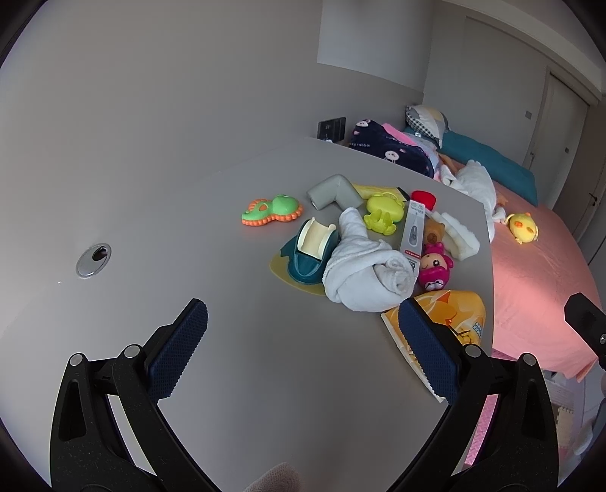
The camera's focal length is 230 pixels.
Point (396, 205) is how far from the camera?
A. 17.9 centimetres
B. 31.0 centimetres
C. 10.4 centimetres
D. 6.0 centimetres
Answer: B
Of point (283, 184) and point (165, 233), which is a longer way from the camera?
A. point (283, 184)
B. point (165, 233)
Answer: A
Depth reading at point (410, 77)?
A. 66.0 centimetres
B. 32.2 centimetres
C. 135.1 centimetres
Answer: C
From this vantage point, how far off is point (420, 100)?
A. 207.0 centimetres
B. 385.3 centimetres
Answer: A
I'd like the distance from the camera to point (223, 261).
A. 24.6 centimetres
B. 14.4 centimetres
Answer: A
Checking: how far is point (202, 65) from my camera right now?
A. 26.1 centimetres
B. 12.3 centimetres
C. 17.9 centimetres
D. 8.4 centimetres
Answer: A
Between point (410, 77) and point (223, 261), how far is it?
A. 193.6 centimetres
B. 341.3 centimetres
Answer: A
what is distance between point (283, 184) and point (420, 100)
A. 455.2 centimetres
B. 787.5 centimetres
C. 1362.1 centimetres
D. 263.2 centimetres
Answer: D
